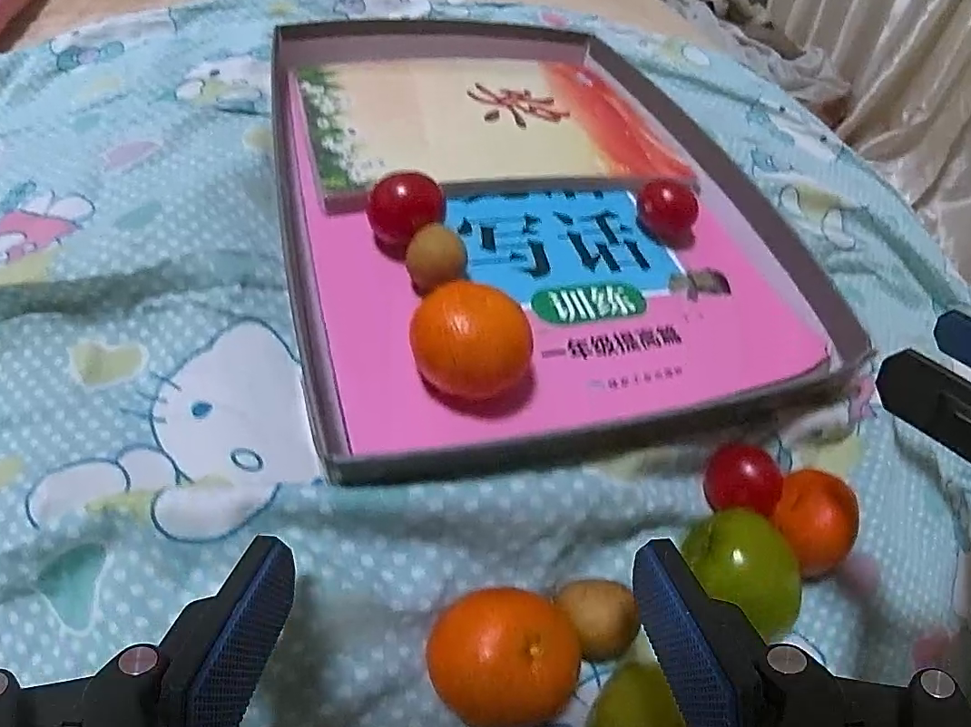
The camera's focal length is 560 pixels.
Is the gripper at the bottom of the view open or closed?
It's open

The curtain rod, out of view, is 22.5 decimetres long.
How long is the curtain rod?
The curtain rod is 22.5 decimetres long.

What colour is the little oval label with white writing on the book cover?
Green

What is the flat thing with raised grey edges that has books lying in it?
It's a shallow box or tray.

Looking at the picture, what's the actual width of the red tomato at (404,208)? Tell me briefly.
It's about 1.3 inches across.

